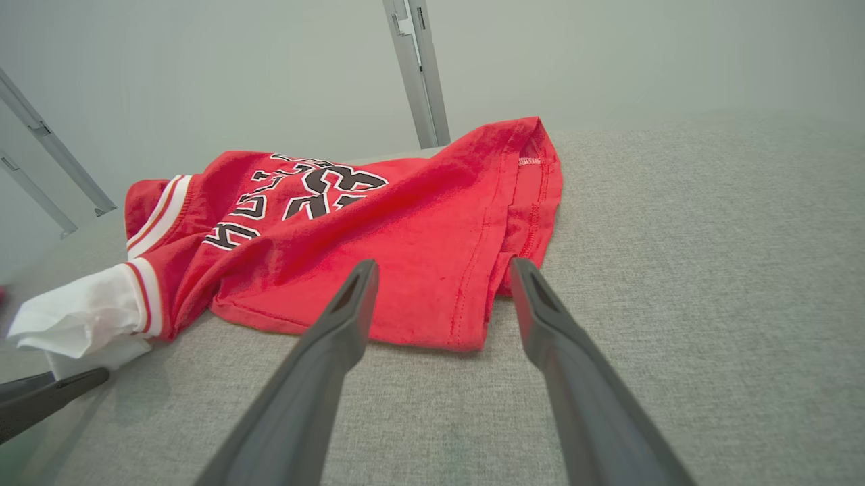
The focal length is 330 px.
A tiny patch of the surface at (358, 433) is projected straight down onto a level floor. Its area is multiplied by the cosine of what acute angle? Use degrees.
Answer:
roughly 0°
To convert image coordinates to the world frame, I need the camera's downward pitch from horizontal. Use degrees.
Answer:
roughly 39°
